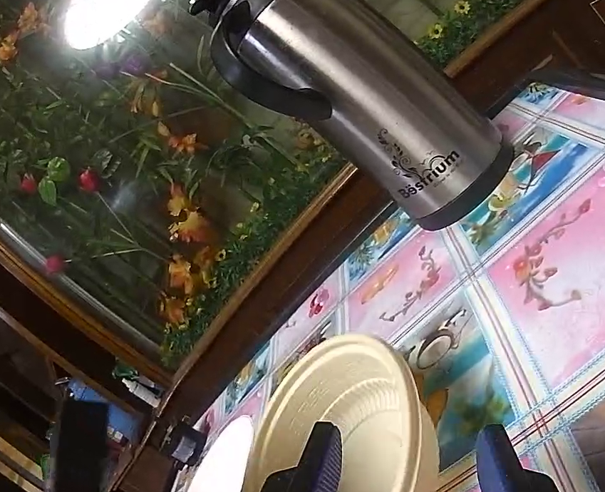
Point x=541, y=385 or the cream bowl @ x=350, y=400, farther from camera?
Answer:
The cream bowl @ x=350, y=400
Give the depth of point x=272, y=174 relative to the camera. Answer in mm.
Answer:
1315 millimetres
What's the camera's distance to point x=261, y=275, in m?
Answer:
1.326 metres
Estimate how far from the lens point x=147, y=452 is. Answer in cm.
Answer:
146.5 centimetres
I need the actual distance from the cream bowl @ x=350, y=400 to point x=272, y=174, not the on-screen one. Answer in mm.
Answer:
1103 millimetres
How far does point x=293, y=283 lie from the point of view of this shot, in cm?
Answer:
132.6 centimetres
